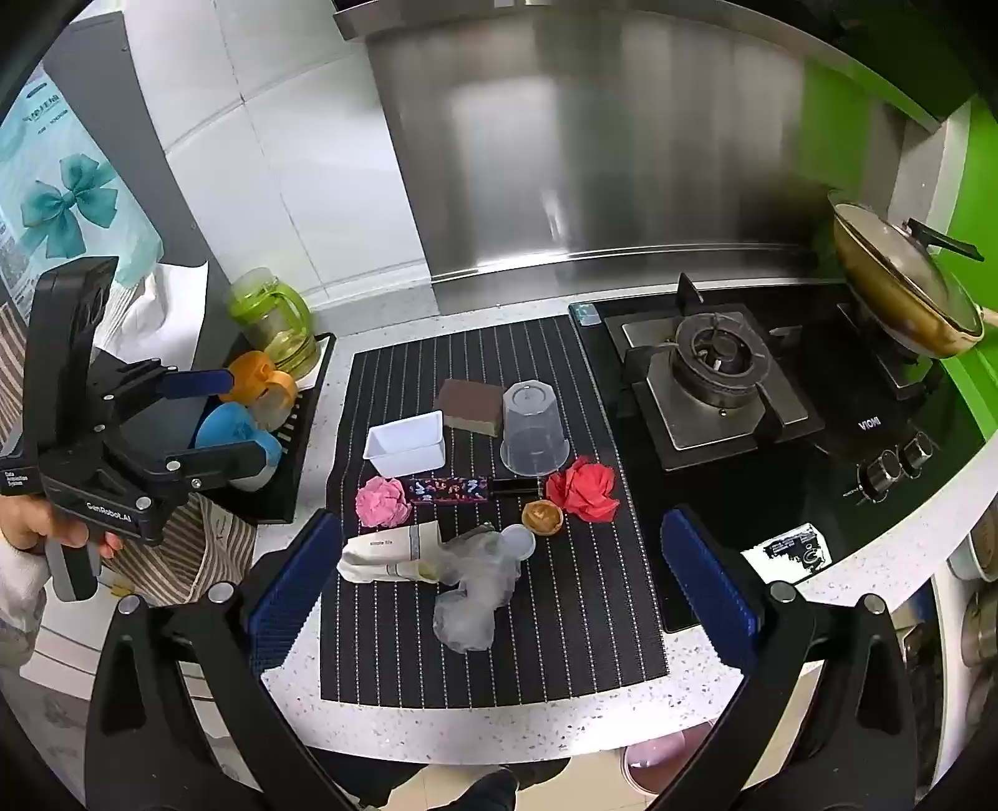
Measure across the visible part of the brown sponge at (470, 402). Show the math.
Real size ≈ 5.3 cm
Opposite edges: (465, 430), (475, 382)
Size in the image = √((475 - 465)² + (430 - 382)²) = 49 px
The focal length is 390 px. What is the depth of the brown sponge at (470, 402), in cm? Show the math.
Depth = focal length · real size / size in the image = 390 · 5.3 / 49 = 42.2 cm
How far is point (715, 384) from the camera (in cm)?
34.5
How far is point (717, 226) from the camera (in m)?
0.450
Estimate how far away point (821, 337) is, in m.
0.409
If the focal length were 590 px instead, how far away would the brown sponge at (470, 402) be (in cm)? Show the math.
Depth = focal length · real size / size in the image = 590 · 5.3 / 49 = 63.8 cm
